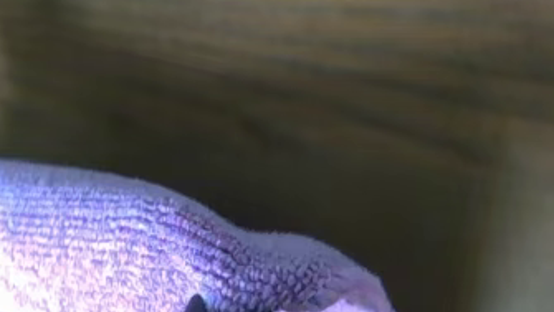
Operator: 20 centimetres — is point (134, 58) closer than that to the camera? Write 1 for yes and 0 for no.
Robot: 0
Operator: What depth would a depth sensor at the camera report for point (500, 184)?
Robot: roughly 19.9 centimetres
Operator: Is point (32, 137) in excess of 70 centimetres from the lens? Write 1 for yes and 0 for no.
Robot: 0
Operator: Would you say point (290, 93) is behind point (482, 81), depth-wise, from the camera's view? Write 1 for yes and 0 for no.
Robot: 1
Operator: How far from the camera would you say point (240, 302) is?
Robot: roughly 8.7 centimetres
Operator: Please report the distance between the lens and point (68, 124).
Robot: roughly 28.7 centimetres
